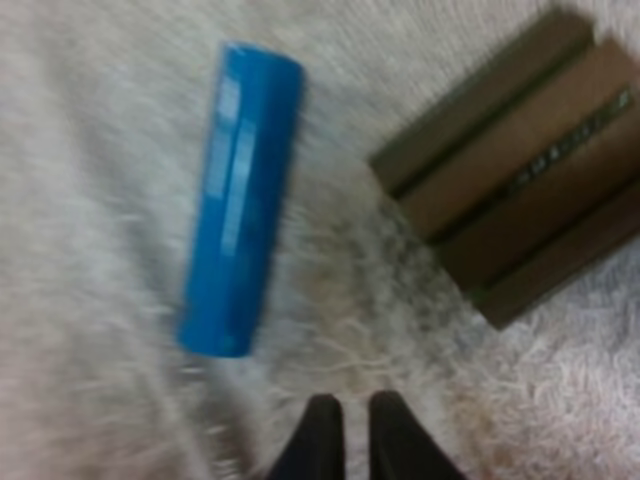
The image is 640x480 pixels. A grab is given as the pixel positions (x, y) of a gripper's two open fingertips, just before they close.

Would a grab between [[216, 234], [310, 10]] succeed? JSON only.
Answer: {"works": false, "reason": "finger_hits_object"}

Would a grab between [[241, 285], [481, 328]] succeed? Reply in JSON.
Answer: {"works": false, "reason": "finger_hits_object"}

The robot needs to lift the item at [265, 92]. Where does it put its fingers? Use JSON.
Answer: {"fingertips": [[168, 189], [330, 226]]}

